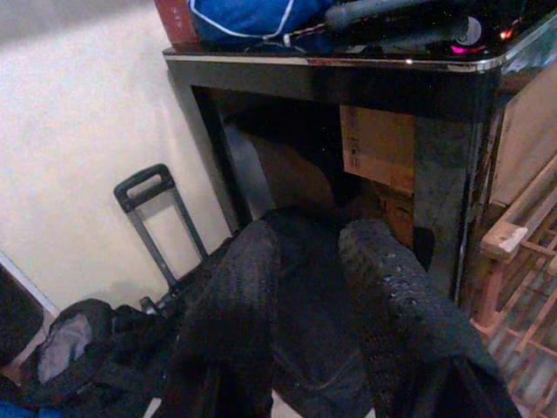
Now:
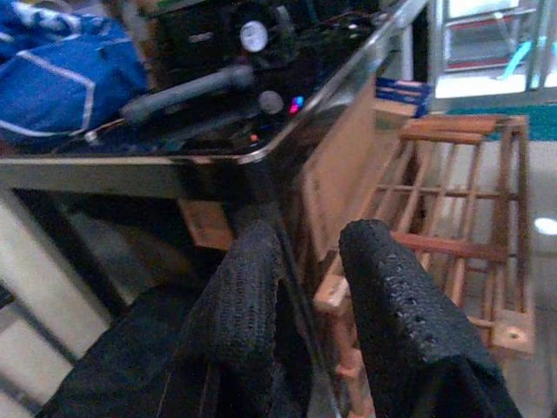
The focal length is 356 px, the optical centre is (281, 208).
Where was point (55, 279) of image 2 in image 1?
[202, 180]
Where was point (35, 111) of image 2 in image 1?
[242, 9]
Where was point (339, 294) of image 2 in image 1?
[514, 241]
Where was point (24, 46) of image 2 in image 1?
out of view
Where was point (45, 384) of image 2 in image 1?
[179, 266]
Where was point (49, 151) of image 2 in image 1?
[243, 51]
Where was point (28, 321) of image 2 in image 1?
[178, 209]
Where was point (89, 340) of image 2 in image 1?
[217, 242]
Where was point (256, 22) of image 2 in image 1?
out of view
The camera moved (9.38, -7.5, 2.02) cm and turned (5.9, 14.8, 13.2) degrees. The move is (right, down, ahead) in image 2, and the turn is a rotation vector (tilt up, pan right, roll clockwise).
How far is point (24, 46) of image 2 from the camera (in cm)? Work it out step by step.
Same point in image 1: out of view, so can't triangulate
Depth by eye ≈ 55.6 cm
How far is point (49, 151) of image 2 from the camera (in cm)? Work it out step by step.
Same point in image 1: (243, 51)
Lens distortion: small
Without the rotation = (243, 51) rotated by (-5.9, -14.8, -13.2) degrees = (116, 107)
Disparity in x = 116 − 49 = 67 px
Pixels from centre = 116 − 281 = -165 px
Depth = (focal length × move right − pixels from centre × move ahead) / disparity = (356 × 9.38 − (-165) × 2.02) / 67 = (3339.28 − (-333.3)) / 67 = 3672.58 / 67 = 54.8 cm
